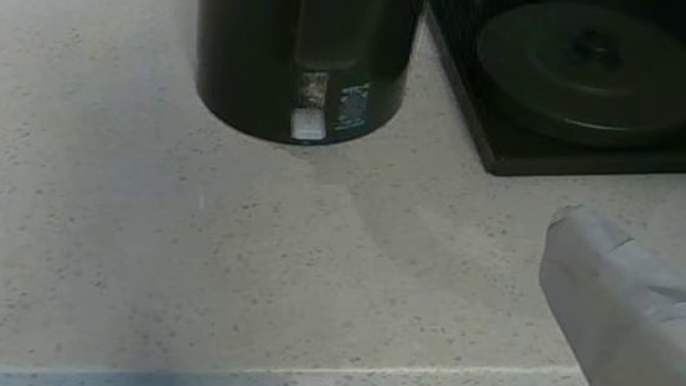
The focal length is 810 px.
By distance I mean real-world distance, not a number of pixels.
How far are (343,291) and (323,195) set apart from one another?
7.3 cm

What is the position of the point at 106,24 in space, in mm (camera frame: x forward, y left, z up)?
(576, 171, 123)

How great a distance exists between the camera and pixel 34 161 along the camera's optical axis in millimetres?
459

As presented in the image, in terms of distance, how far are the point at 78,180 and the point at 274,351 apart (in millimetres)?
163

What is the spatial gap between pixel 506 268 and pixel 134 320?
7.77 inches

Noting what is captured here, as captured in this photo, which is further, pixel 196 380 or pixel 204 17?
pixel 204 17

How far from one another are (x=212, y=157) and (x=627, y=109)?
0.815 feet

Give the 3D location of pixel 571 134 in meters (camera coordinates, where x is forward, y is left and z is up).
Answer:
(0.522, -0.131, 0.033)

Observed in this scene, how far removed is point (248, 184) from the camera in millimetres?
470

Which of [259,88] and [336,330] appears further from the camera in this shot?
[259,88]

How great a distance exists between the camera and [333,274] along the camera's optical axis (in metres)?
0.43

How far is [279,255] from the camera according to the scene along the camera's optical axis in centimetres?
43.3

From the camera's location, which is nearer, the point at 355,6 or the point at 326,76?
the point at 355,6

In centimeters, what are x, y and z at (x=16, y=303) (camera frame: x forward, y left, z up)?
(38.0, 16.3, -5.4)

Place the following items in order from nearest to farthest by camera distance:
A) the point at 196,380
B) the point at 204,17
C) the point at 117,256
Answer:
the point at 196,380 → the point at 117,256 → the point at 204,17

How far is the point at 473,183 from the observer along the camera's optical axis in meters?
0.50

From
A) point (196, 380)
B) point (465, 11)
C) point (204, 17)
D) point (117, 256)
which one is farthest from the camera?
point (465, 11)

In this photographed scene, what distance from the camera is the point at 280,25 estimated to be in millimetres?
420

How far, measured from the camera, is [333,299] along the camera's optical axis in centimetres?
41.5

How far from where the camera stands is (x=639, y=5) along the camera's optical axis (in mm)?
656

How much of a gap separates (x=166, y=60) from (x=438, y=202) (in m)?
0.21

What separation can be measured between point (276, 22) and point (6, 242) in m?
0.18

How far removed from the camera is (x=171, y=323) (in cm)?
38.7
